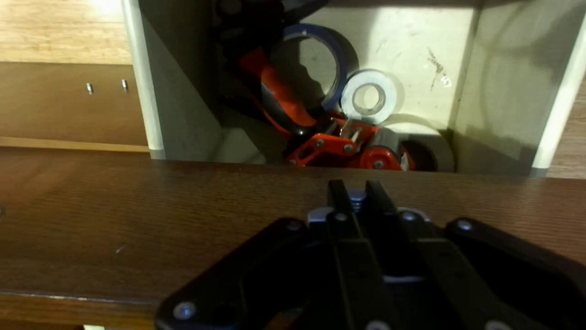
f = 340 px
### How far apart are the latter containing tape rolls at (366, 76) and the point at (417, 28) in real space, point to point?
71 mm

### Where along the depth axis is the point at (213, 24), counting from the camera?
365 mm

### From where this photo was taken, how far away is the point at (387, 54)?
366 mm

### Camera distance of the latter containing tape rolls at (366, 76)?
362 mm

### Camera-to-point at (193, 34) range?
316 mm

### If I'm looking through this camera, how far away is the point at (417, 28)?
352 mm

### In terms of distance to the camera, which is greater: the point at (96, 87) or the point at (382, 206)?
The point at (96, 87)

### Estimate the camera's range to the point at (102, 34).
1178 mm

